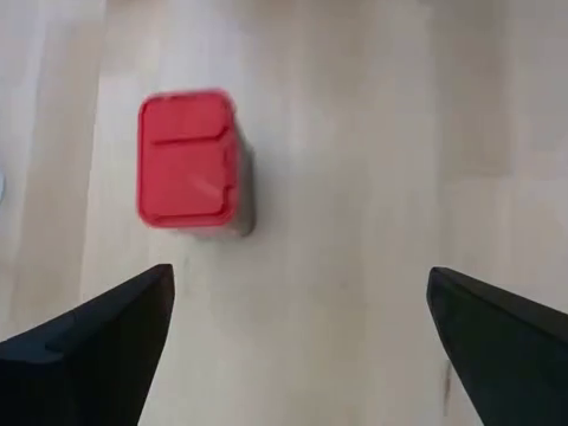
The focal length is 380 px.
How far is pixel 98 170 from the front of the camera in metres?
0.26

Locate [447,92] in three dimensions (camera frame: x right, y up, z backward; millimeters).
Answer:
(103, 76, -251)

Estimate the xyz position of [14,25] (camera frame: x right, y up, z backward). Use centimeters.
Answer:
(-20.1, 14.0, -27.0)

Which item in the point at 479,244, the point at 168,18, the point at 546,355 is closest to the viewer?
the point at 546,355

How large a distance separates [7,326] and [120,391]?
9.35 inches

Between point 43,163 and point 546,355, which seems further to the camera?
point 43,163

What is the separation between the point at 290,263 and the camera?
0.24 metres

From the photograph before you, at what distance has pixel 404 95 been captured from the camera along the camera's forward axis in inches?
9.92

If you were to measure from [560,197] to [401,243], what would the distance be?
9.8cm

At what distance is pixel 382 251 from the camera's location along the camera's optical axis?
0.794 feet

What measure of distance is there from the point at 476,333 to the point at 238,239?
175 mm

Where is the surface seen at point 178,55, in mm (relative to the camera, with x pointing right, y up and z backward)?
(-74, 110, -262)

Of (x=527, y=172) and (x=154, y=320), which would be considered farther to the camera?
(x=527, y=172)

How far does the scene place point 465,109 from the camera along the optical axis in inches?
9.82

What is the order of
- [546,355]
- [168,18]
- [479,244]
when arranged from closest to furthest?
[546,355], [479,244], [168,18]

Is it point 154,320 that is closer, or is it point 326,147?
point 154,320

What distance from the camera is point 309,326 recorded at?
239mm

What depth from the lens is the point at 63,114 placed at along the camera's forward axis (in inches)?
10.27

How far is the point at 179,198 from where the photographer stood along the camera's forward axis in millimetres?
166

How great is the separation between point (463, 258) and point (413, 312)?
0.04 meters

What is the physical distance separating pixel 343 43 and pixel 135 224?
0.603 ft

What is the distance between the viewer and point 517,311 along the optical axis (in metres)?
0.08

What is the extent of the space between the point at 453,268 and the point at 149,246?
19.3 cm
